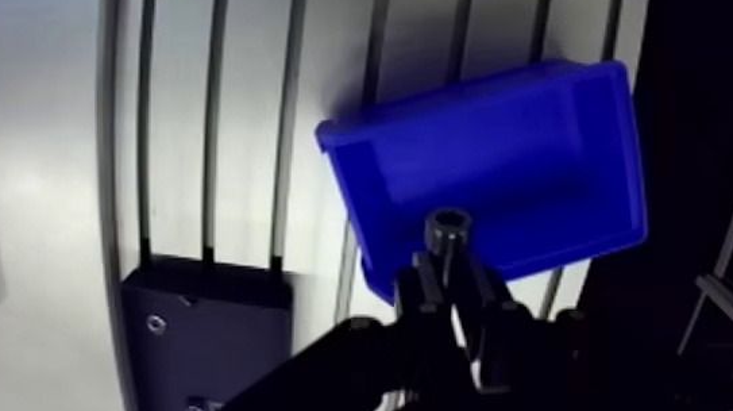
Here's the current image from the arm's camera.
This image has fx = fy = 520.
[request] distance from pixel (327, 179) to pixel (197, 333)? (in cm) Reply in plain English.
[reply] The distance is about 15.8 cm.
[request] Estimate how far pixel (254, 334) lies from pixel (299, 285) in the physical scene. (in cm) Reply in plain English.
[reply] Roughly 5.3 cm.
[request] Please identify which of pixel (124, 239) and pixel (417, 31) is nearest the camera. Reply in plain English.
[reply] Should be pixel (417, 31).
